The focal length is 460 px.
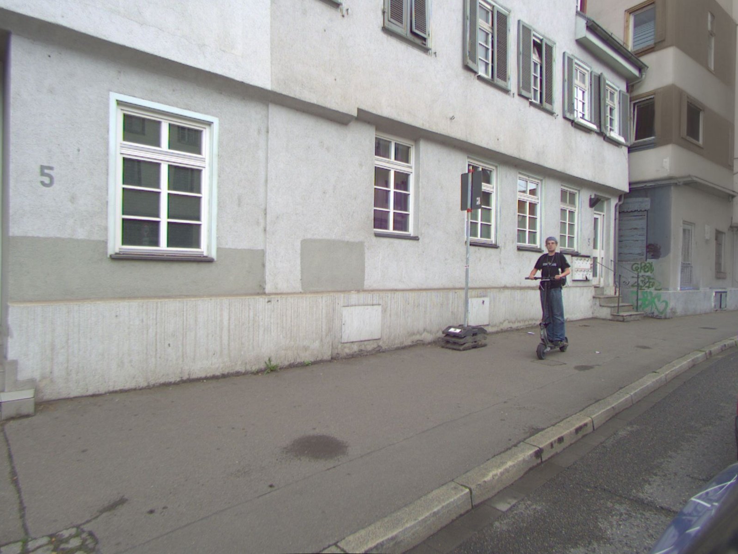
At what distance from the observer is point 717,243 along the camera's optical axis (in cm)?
1566

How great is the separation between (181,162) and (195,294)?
1.52m

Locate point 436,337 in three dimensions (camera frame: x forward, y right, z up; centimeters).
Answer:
(827, 118, -104)

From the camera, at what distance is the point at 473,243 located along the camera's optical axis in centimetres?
919

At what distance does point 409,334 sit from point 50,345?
5.18 metres

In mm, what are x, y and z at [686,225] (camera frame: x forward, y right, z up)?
(14567, 9558, 1514)

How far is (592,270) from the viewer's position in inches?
505

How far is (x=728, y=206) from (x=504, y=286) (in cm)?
1111

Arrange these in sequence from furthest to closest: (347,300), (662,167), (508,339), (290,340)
(662,167) > (508,339) > (347,300) > (290,340)

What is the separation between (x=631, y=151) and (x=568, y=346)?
9.47 metres

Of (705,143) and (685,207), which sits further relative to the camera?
(705,143)

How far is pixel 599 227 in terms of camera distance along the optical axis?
45.6 ft

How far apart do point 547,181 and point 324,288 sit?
719 cm

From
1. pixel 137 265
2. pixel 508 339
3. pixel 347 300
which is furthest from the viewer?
pixel 508 339

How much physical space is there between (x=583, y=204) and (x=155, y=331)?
11518 millimetres

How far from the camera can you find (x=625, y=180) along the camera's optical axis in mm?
13762

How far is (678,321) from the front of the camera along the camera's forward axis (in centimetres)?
1261

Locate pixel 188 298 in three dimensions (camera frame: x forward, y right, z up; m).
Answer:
(5.11, -2.07, -0.24)

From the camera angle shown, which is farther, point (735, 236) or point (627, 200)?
point (735, 236)

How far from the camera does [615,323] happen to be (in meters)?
11.7

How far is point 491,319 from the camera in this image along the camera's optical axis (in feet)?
31.0

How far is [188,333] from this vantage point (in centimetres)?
511

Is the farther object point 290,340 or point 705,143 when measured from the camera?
point 705,143
